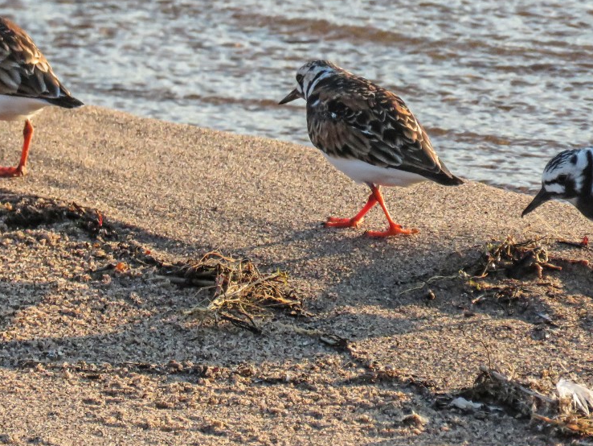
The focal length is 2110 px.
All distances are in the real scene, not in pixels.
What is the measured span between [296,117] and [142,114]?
95 cm

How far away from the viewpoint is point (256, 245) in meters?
8.58

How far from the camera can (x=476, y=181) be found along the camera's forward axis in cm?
1038

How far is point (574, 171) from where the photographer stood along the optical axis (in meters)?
8.01

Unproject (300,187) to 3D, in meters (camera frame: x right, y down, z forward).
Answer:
(0.02, -0.17, 9.91)

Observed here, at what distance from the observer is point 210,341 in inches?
275

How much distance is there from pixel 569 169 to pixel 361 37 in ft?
20.3

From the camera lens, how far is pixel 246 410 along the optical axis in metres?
6.22

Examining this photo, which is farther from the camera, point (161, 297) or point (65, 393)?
point (161, 297)

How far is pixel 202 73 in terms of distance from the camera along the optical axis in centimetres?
1318

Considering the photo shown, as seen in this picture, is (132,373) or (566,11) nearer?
(132,373)

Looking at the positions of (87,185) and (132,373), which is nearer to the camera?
(132,373)

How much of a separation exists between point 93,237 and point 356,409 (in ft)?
8.03

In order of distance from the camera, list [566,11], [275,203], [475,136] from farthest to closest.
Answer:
1. [566,11]
2. [475,136]
3. [275,203]

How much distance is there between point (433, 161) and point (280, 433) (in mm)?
2668

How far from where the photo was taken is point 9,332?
22.9 feet

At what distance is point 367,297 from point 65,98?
237cm

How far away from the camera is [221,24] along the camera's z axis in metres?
14.6

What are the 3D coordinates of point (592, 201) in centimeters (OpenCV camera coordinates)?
(111, -8, 795)

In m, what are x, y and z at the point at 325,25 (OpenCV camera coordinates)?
(0.20, -1.35, 14.46)

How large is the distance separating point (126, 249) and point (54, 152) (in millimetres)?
2212

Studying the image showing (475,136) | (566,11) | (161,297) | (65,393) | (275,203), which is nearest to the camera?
(65,393)

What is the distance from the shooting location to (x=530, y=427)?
6.03 m
